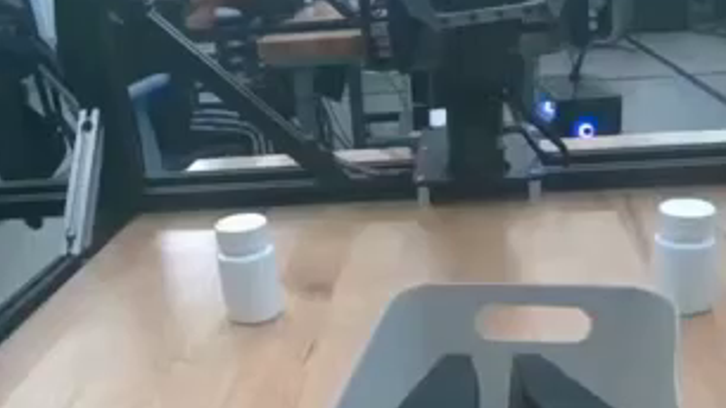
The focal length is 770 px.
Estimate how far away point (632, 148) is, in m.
0.811
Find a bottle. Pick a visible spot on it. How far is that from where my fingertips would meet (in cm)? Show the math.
Where the fingertips would meet: at (502, 404), depth ≈ 10.9 cm
Bottle: at (245, 245), depth ≈ 52.6 cm
Forward = object depth - fingertip depth = 52.6 - 10.9 = 41.7 cm
Right of the fingertips ≈ -13.4 cm
Down from the fingertips ≈ -3.8 cm
Total distance = √(forward² + right² + down²) = √(41.7² + (-13.4)² + (-3.8)²) = 44.0 cm
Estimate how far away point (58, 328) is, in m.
0.555
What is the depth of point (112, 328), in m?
0.550
